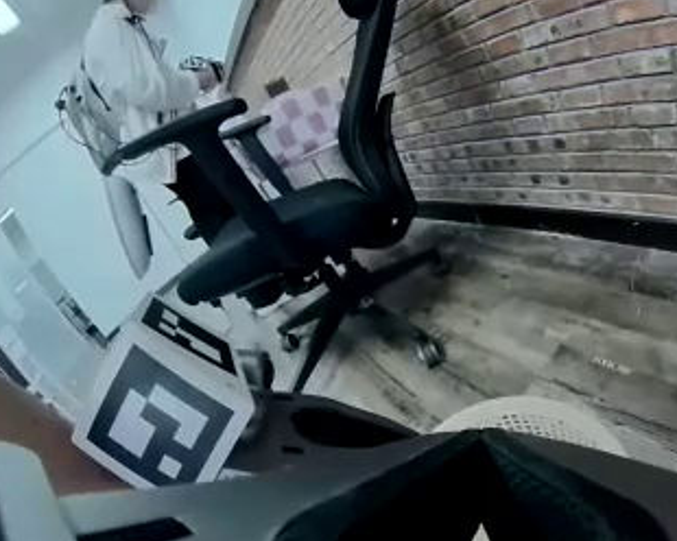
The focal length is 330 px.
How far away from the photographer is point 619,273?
24.15 inches

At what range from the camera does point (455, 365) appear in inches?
29.74

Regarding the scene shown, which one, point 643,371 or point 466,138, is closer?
point 643,371

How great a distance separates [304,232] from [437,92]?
672mm

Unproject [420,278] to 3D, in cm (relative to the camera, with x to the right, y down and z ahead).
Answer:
(28.3, 2.7, 115.6)

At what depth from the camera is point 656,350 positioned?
0.422 metres

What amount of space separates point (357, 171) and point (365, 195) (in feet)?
0.196

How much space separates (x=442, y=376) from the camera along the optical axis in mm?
755

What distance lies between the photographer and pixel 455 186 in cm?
124.2

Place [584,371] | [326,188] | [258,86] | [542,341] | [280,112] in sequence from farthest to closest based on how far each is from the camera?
1. [258,86]
2. [280,112]
3. [326,188]
4. [542,341]
5. [584,371]

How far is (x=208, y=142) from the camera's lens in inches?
23.67

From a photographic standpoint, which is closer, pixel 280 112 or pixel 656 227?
pixel 656 227

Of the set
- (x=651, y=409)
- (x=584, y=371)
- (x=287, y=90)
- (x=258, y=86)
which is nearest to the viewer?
(x=651, y=409)

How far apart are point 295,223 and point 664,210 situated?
0.896m

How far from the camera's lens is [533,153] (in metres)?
0.804

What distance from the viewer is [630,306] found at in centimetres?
53.0

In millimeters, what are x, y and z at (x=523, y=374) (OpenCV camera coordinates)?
(376, 230, 608)

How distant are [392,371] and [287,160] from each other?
898mm

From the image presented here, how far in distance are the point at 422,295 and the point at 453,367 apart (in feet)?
1.153

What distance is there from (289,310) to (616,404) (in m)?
1.350

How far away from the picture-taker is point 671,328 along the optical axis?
42.3cm

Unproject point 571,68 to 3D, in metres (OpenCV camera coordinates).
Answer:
(0.487, -0.488, 0.557)

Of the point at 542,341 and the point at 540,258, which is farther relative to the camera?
the point at 540,258
